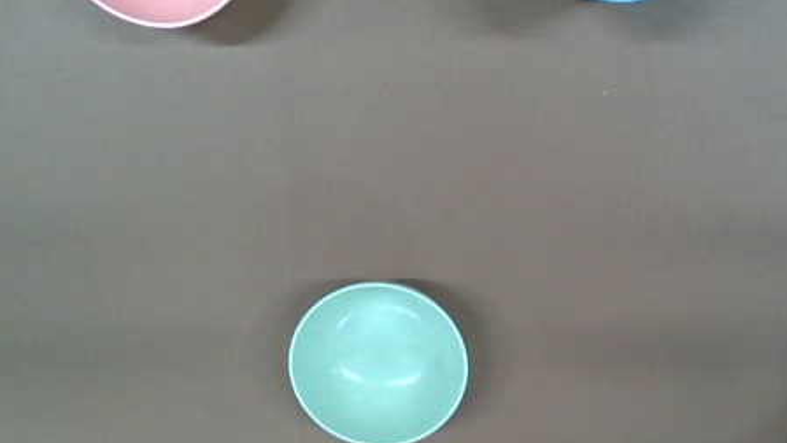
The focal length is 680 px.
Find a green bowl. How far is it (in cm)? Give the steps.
Pixel: (375, 356)
Edge pixels: (290, 365), (467, 365)
Size in the image = 467 - 290 = 177 px
Physical size ≈ 13.8 cm
Distance from the camera = focal length · physical size / size in the image = 680 · 13.8 / 177 = 53.0 cm
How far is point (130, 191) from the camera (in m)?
0.522
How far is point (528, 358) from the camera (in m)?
0.568
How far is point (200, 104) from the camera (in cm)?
50.3
